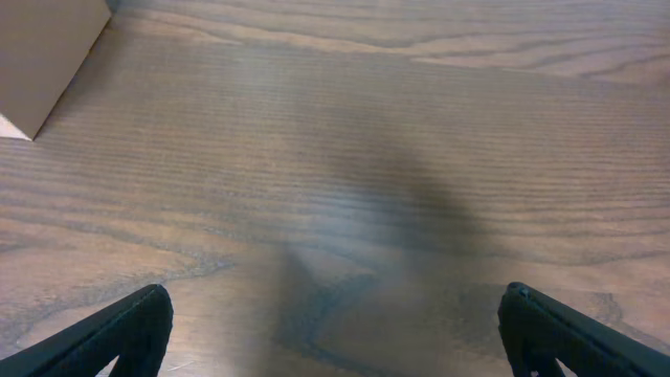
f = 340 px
Measured from the fingertips, the box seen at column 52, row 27 is 10.7 in away.
